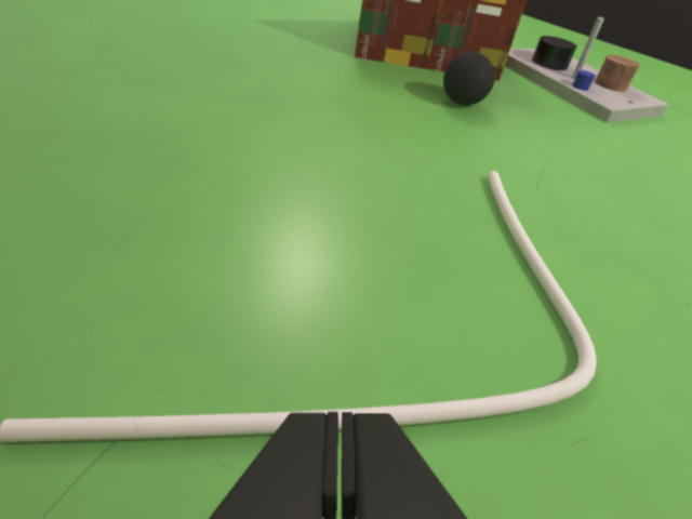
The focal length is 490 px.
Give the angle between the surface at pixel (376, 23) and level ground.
90 deg

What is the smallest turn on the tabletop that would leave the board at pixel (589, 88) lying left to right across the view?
63 deg

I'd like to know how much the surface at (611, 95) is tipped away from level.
1 deg

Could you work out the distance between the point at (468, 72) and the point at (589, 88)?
15.6 centimetres

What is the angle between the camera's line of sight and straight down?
50 deg

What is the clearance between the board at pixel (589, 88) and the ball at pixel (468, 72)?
9.7 centimetres

